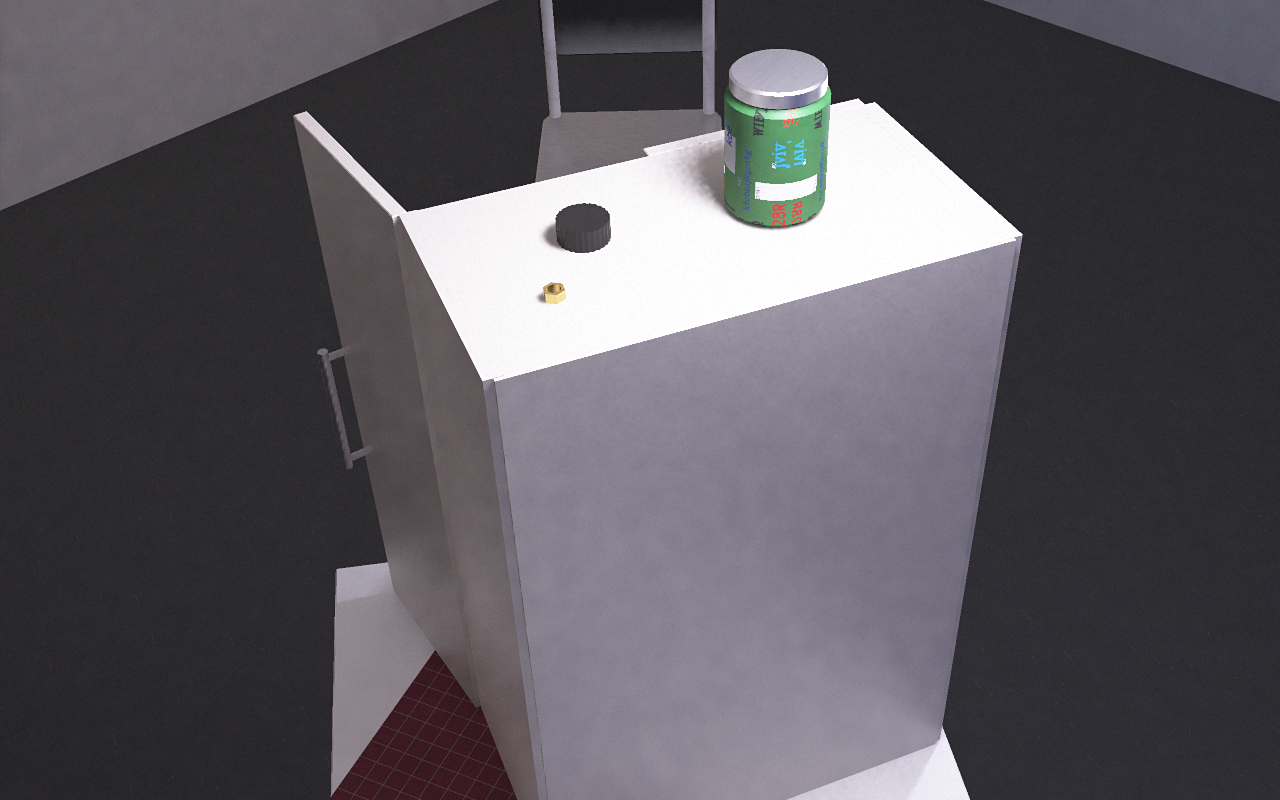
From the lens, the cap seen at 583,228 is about 1.15 m away.
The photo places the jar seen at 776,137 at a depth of 1.11 m.
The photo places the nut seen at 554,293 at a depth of 1.10 m.
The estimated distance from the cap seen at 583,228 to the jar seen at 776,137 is 0.17 m.
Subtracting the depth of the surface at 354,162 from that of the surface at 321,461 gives 2.02 m.
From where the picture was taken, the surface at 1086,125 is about 4.34 m away.
